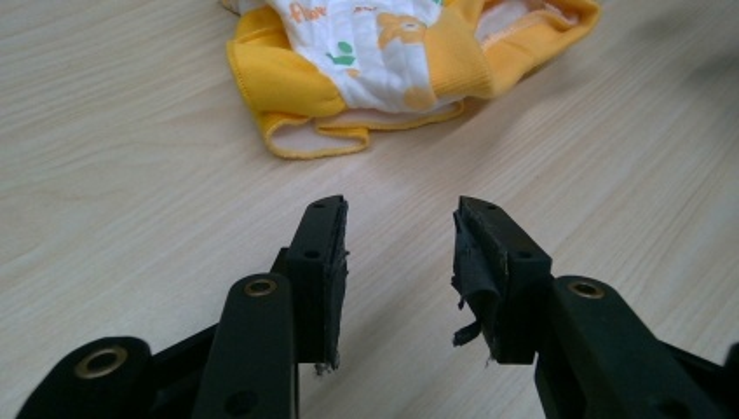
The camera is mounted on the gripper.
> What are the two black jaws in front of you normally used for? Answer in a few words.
Gripping and picking up objects
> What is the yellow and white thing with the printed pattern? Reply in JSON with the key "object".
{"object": "a crumpled piece of clothing"}
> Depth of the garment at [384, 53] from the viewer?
167mm
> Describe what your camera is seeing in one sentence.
The two black jaws of a gripper are held open over a pale wood-grain surface, with a crumpled yellow and white patterned piece of clothing lying ahead of them.
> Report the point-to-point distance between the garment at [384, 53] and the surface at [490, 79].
50mm
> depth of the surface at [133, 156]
161mm
